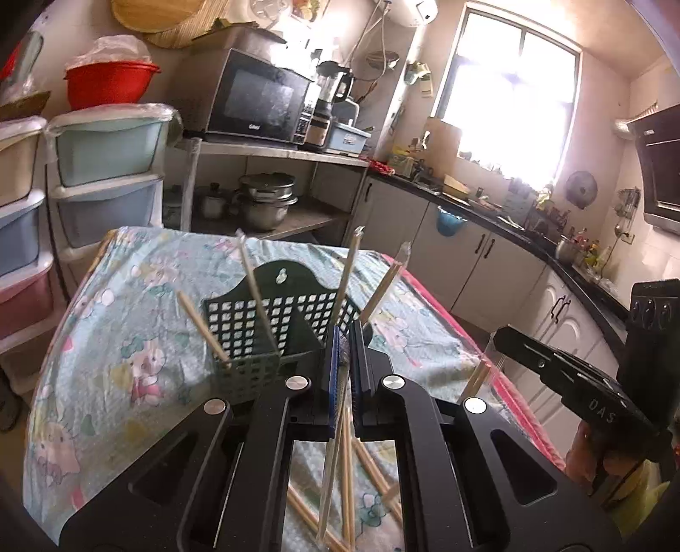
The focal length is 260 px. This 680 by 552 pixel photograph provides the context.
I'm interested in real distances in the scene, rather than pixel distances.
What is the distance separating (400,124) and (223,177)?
1471 millimetres

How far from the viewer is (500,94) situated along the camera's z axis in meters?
1.469

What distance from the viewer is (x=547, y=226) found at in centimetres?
145.2

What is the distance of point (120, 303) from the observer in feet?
1.035

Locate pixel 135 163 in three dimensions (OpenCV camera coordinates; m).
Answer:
(-0.513, -0.271, 0.469)

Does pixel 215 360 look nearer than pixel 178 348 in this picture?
Yes

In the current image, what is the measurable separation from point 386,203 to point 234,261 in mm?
1227

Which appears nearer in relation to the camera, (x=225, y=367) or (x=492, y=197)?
(x=225, y=367)

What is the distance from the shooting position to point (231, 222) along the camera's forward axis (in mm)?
1015

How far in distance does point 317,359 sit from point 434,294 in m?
1.636

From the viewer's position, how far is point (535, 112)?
1.363m

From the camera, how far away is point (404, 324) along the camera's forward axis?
519 millimetres

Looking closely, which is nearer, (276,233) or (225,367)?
(225,367)

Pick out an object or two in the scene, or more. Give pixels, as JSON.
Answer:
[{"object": "wrapped chopstick", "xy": [333, 457]}]

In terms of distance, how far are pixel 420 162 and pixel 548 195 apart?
103.1 cm

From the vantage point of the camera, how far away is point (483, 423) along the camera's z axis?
5.5 centimetres

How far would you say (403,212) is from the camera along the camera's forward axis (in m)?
1.535

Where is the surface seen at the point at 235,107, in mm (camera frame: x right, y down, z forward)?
(-301, -475, 612)
